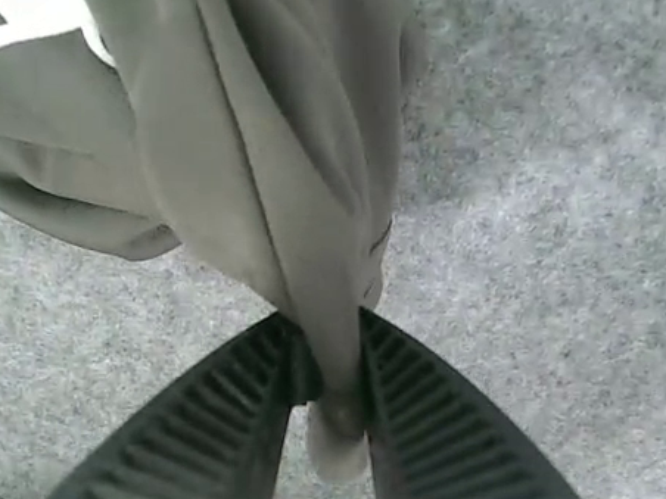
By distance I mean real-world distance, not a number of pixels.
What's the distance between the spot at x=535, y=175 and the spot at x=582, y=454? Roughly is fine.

120 millimetres

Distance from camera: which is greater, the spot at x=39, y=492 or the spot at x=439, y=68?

The spot at x=39, y=492

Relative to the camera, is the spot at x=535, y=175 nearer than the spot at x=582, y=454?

Yes

